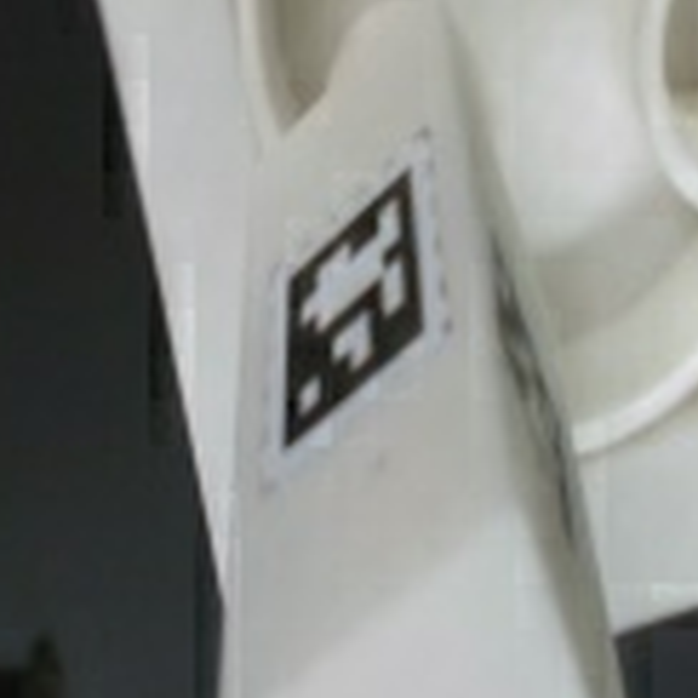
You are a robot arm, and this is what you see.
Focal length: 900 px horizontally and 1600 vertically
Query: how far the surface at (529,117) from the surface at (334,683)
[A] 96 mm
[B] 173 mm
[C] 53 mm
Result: [A]
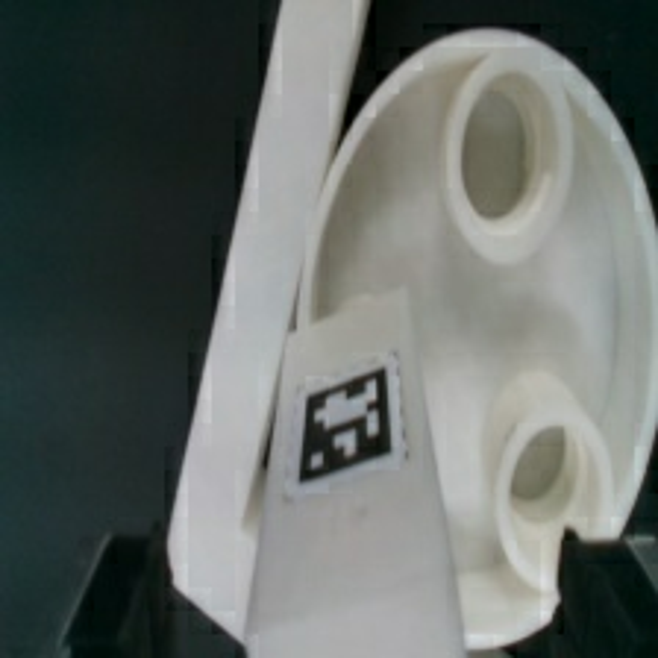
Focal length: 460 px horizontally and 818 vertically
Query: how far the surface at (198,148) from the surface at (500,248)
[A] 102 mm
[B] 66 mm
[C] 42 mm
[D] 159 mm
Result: [A]
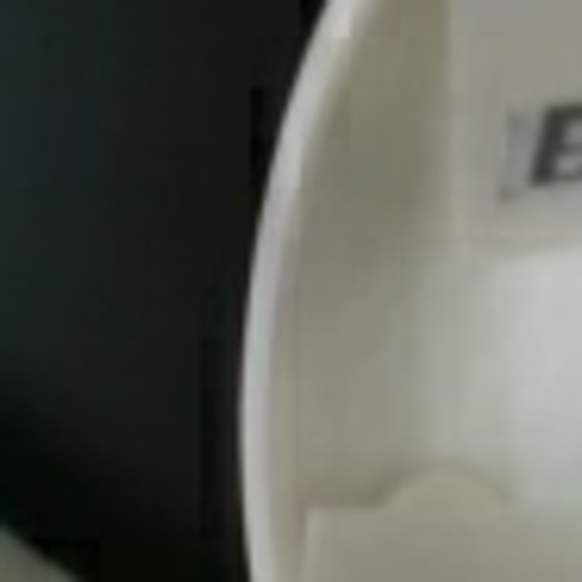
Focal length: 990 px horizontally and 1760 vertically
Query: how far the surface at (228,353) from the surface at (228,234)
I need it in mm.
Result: 11 mm
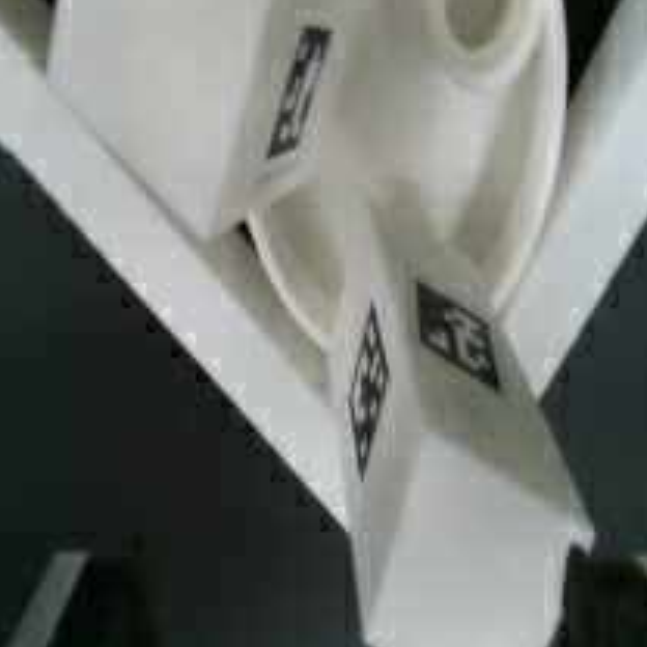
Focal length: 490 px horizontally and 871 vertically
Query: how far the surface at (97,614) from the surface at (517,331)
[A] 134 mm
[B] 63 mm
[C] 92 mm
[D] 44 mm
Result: [A]
